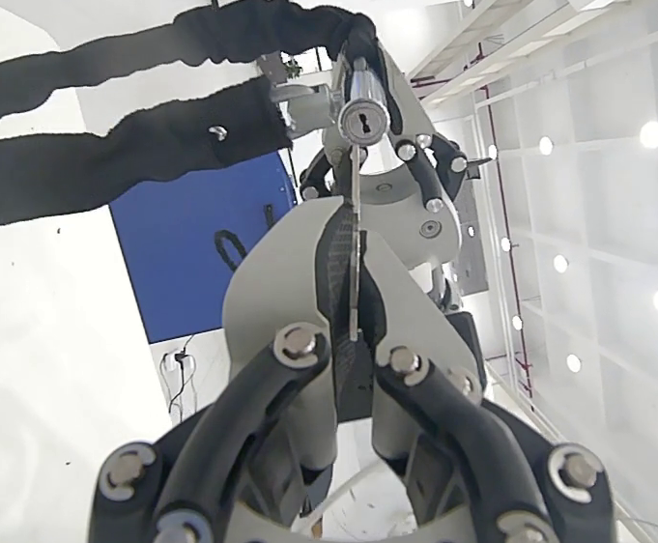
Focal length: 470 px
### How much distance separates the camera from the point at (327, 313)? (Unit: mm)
105 mm or so.

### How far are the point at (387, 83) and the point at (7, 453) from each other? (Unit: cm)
That's roughly 39.8 cm.

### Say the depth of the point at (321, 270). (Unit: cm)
Roughly 10.7 cm.

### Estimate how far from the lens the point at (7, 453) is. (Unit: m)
0.372 m or so.

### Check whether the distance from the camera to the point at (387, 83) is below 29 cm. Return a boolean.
True

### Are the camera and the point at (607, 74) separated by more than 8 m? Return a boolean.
False

